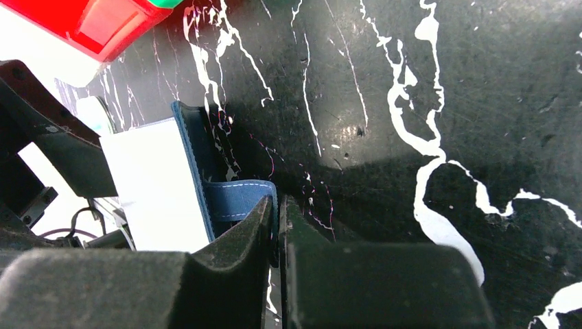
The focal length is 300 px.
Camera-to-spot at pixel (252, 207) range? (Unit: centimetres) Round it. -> 16
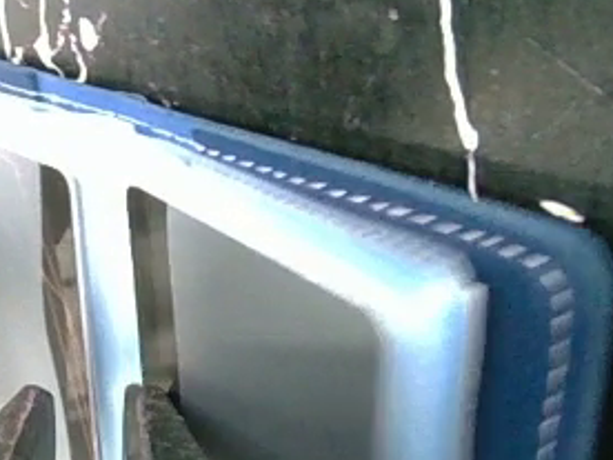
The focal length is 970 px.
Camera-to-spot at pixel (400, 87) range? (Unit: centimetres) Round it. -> 11
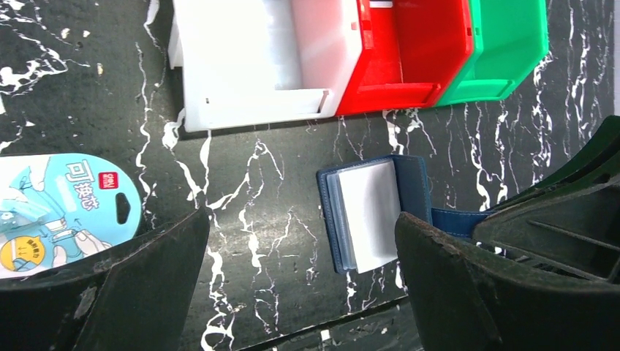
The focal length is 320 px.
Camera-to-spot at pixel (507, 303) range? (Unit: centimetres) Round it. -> 7
